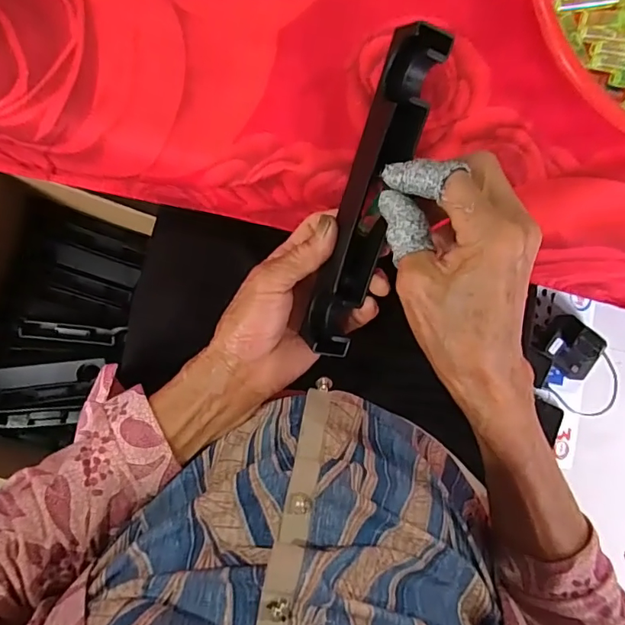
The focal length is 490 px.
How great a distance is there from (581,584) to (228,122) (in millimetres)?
351

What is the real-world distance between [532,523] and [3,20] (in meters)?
0.43

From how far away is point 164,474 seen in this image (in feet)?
1.00

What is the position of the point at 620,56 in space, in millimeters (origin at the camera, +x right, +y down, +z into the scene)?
(210, -175, 338)

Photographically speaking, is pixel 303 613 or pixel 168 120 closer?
pixel 303 613

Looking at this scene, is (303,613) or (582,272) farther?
(582,272)

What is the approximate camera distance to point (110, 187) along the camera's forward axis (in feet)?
1.31

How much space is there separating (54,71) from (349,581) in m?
0.34

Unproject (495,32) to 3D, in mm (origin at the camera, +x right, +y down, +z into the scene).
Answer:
(123, -188, 333)

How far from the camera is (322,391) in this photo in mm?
338

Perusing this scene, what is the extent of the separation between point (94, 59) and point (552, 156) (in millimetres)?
302

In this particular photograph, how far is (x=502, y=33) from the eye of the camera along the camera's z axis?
1.092 feet

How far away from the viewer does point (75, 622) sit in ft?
0.74

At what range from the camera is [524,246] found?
233 mm

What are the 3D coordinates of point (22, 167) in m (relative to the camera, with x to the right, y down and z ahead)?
(-0.225, -0.112, 0.383)

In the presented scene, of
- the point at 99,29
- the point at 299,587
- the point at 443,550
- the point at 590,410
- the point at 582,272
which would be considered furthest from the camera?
the point at 590,410

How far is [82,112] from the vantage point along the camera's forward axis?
30.2 cm

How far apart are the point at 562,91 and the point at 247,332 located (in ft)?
0.86

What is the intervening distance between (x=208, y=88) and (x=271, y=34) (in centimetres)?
5.2

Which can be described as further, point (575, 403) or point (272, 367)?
point (575, 403)

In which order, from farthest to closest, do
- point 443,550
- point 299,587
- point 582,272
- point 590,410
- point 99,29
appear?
point 590,410
point 582,272
point 99,29
point 443,550
point 299,587

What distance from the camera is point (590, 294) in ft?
1.50

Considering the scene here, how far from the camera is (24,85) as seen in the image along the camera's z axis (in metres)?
0.30
